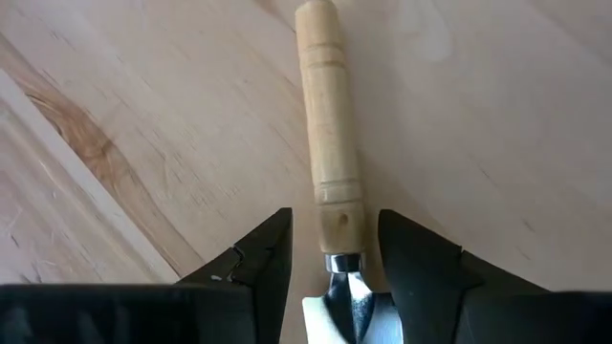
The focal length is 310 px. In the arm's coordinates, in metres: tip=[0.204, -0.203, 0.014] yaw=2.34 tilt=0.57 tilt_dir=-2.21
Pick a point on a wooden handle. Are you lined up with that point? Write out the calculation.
Wooden handle: at (338, 199)
Where the gripper would land: (336, 228)
Offset right in the image ≈ 0.001 m
Offset up in the image ≈ 0.010 m
Image right, in the arm's axes = (cos(yaw), sin(yaw)) = (cos(2.34), sin(2.34)) = (-0.696, 0.718)
Image up, in the arm's axes = (-sin(yaw), cos(yaw)) = (-0.718, -0.696)
Move = offset right × image right + offset up × image up = 0.001 × (-0.696, 0.718) + 0.010 × (-0.718, -0.696) = (-0.008, -0.006) m
Target = tip + move = (0.204, -0.203) + (-0.008, -0.006) = (0.196, -0.209) m
Distance to move = √((-0.008)² + (-0.006)²) = 0.010 m
Lined up (within 0.02 m)? 0.010 < 0.02, so yes
